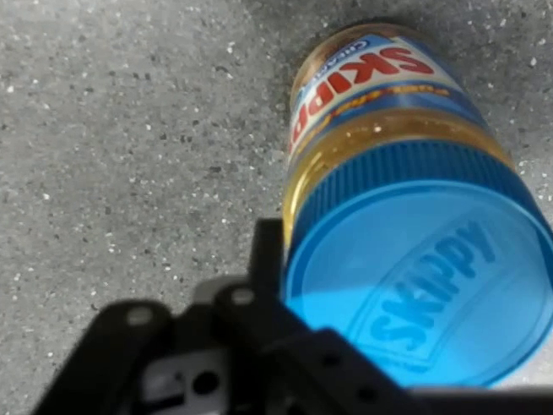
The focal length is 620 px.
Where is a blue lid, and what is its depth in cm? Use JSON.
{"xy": [424, 263], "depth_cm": 16.2}
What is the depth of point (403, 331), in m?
0.168
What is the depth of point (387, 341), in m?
0.169
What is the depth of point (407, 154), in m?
0.164
